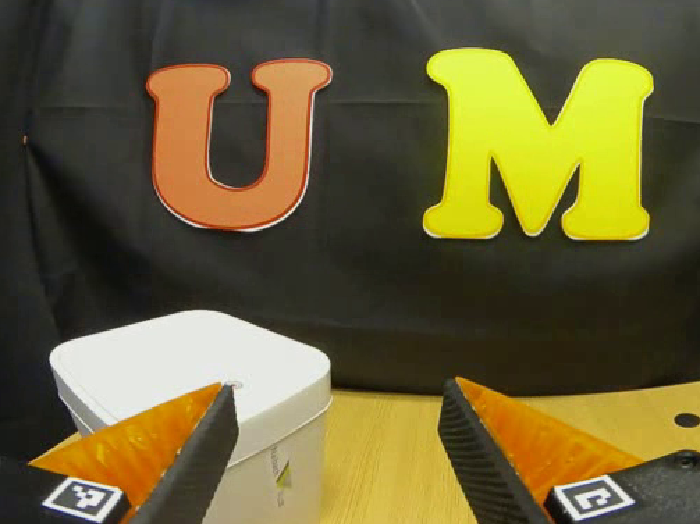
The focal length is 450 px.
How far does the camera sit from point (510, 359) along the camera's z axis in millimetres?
641

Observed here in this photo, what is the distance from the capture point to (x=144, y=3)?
58.9 centimetres

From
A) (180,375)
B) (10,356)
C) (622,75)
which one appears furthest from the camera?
(10,356)

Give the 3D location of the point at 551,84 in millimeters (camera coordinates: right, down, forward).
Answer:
(279, -268, 517)

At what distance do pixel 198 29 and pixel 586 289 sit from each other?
2.436ft

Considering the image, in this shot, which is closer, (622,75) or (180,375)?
(180,375)

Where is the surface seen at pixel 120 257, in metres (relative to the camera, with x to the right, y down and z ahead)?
(-0.382, 0.002, 0.673)

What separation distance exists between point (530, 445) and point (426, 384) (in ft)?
2.009

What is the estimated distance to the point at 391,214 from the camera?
0.583 metres

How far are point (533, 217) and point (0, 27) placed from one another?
0.975m

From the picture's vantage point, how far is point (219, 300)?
2.171 feet

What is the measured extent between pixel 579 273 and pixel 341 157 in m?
0.380

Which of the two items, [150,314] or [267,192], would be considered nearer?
[267,192]

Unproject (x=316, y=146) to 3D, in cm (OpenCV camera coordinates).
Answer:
(-4.6, -17.7, 58.2)

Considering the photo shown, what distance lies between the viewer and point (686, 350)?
59.6cm

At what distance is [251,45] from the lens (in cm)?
57.5

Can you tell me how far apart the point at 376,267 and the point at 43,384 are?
70.2cm

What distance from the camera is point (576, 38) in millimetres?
502

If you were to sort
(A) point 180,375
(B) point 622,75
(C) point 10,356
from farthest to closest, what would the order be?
(C) point 10,356
(B) point 622,75
(A) point 180,375

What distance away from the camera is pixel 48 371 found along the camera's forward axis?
71.0 centimetres

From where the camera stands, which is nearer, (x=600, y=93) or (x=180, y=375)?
(x=180, y=375)

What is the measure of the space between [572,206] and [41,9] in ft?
3.340

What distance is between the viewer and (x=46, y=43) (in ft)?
1.940
